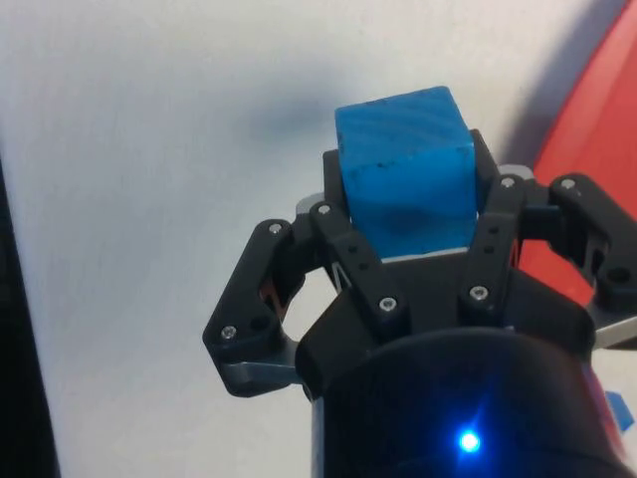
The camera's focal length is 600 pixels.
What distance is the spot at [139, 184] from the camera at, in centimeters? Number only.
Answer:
36.0
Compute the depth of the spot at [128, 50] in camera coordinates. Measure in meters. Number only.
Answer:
0.314
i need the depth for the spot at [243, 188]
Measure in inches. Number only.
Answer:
14.4
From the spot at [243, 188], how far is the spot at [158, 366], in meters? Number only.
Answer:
0.167
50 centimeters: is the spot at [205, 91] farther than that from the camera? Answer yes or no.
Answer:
no
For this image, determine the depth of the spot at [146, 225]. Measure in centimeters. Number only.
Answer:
37.7
